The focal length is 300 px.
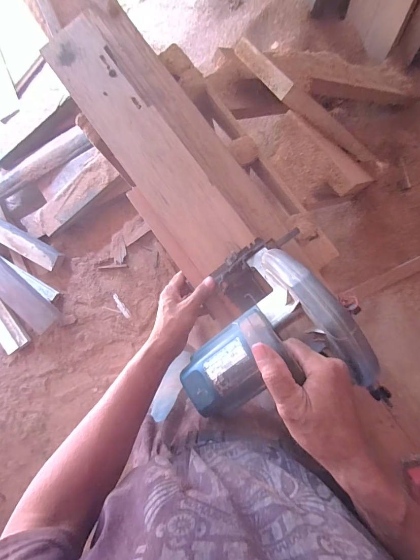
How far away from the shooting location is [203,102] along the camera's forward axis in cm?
60.0

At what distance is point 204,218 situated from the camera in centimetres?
49.9

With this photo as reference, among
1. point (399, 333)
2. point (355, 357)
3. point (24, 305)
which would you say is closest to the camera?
point (355, 357)

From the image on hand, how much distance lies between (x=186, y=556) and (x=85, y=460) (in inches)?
7.18

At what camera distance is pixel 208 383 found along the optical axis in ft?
1.235

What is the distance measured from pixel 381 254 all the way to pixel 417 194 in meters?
0.221

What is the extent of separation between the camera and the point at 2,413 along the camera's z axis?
127.1 cm

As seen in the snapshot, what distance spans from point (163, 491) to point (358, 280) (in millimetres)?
1011

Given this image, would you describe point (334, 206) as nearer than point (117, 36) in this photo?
No

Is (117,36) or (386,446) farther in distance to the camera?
(117,36)

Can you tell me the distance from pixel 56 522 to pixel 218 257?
14.89 inches

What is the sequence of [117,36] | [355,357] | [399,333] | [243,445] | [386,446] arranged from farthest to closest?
[399,333]
[117,36]
[386,446]
[243,445]
[355,357]

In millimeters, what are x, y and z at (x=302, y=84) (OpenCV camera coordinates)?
(185, -394, 604)

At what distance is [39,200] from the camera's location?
4.434ft

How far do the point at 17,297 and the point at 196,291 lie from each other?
39.84 inches

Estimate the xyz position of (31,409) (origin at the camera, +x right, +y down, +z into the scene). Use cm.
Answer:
(-75.3, 54.8, 126.7)

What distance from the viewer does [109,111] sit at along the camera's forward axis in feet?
1.671

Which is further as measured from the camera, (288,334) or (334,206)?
(334,206)

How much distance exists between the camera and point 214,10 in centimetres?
113.1

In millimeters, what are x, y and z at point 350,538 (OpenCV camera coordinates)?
(104, 192, 222)

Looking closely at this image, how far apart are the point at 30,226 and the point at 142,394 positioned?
3.643 feet

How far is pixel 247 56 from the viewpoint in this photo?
60.7cm

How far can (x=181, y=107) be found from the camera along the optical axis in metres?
0.560
